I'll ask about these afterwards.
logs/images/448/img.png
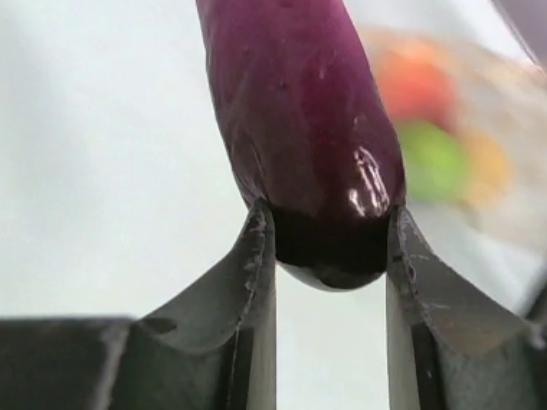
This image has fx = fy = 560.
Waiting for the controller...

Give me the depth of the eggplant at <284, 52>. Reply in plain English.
Looks like 137 mm.
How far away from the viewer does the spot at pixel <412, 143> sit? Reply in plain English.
Roughly 496 mm.
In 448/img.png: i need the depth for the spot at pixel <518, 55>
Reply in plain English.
Roughly 704 mm.
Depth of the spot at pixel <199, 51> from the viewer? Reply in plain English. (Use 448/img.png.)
Approximately 496 mm.
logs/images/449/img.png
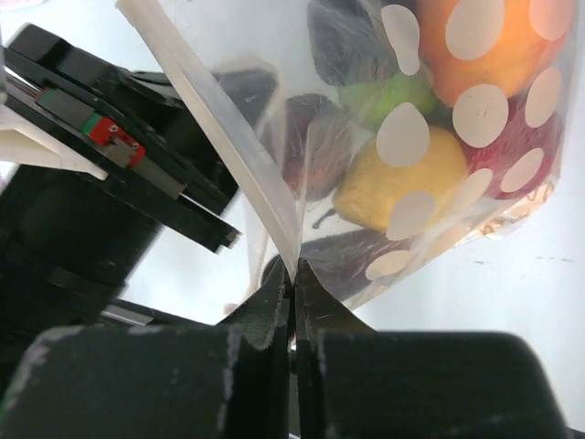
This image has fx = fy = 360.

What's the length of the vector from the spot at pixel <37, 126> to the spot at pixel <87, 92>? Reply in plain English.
Just about 22 mm.
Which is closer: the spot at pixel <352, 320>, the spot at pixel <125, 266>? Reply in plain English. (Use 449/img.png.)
The spot at pixel <352, 320> is in front.
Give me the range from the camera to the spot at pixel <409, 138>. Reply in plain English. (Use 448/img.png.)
496 mm from the camera.
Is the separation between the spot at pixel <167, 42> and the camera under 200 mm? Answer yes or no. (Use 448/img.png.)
no
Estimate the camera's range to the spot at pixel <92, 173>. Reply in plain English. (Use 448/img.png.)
Roughly 435 mm.
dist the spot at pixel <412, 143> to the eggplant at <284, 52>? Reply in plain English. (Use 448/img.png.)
Estimated: 380 mm.
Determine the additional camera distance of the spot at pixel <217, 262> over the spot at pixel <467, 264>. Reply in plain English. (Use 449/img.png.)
That's about 160 mm.
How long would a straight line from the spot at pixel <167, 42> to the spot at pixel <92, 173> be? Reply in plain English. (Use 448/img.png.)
Around 132 mm, point to point.
